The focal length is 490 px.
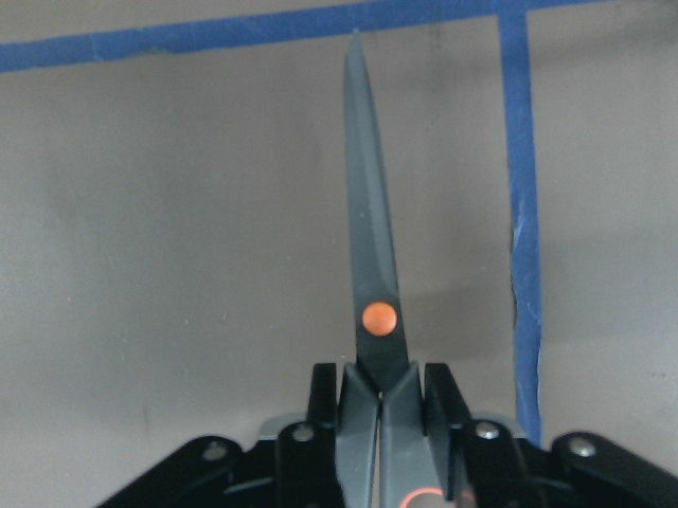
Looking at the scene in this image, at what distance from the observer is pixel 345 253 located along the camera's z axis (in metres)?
0.185

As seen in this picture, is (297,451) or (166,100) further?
(166,100)

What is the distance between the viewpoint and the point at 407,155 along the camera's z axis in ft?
0.590

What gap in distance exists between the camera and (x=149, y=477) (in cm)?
9.8

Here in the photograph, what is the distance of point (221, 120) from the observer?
179mm

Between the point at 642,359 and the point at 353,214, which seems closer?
the point at 353,214

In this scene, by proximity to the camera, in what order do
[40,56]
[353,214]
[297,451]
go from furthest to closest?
[40,56]
[353,214]
[297,451]

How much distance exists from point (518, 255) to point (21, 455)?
21.2 centimetres

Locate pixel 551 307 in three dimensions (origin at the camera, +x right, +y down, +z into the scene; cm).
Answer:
(7.9, 2.1, 18.7)

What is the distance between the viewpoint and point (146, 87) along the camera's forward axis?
0.177m

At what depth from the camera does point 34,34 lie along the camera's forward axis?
176mm

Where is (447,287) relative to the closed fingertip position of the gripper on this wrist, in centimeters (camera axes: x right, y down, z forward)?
(2.8, -4.5, 2.6)

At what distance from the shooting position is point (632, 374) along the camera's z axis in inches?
7.49

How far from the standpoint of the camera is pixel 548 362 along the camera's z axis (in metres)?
0.190

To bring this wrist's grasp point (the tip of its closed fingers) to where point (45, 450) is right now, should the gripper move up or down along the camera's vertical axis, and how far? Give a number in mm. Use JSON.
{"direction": "down", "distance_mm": 21}

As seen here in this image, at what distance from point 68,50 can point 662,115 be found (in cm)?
21.5

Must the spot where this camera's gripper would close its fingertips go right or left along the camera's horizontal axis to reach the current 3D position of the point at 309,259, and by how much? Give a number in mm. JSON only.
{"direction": "left", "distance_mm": 25}

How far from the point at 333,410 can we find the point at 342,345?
0.193 ft

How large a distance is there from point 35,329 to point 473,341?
0.556ft

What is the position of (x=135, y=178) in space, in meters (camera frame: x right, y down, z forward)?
(-0.077, -0.028, 0.182)

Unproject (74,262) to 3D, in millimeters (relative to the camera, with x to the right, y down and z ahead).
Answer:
(-102, 4, 186)

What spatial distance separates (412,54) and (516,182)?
6.0 cm

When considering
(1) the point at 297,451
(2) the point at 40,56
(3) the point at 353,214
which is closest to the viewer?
(1) the point at 297,451

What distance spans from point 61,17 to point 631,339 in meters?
0.243

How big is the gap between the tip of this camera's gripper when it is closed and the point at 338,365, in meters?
0.035

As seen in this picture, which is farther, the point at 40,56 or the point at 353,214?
the point at 40,56

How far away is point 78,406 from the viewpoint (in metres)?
0.194
